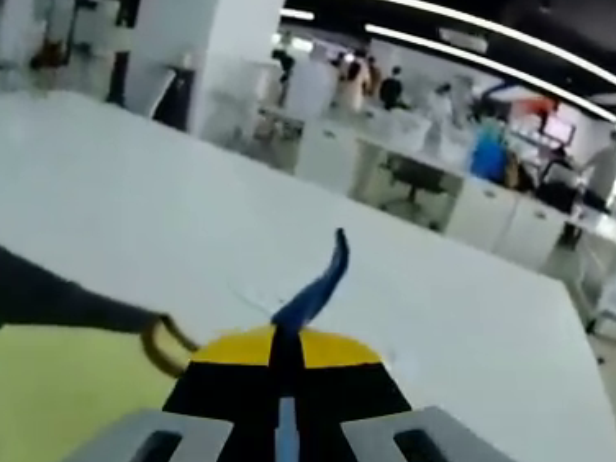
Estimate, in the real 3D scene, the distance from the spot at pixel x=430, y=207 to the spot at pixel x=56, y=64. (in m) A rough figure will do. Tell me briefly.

Around 7.1 metres.

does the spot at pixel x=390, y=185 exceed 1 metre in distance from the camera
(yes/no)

Yes.

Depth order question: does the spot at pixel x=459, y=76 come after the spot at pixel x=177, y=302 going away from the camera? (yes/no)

Yes.

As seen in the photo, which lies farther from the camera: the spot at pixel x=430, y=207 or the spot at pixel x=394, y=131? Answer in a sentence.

The spot at pixel x=430, y=207 is further away.

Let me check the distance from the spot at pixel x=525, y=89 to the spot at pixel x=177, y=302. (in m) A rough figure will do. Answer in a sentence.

I'd say 8.8 metres.

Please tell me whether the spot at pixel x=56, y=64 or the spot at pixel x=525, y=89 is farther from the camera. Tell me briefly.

The spot at pixel x=525, y=89.

